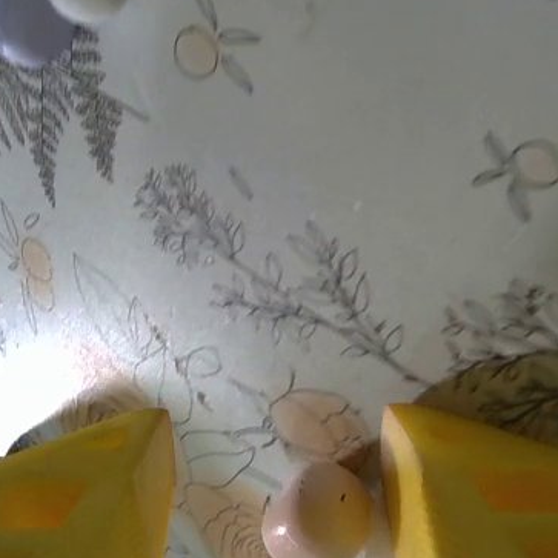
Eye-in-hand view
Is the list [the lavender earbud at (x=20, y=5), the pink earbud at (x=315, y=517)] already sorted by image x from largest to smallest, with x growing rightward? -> No
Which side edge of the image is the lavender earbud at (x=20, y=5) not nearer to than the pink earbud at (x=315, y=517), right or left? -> Right
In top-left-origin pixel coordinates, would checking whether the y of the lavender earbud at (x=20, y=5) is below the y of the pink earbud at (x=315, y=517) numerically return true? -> Yes
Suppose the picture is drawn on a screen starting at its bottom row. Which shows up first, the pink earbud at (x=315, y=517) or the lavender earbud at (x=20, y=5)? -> The pink earbud
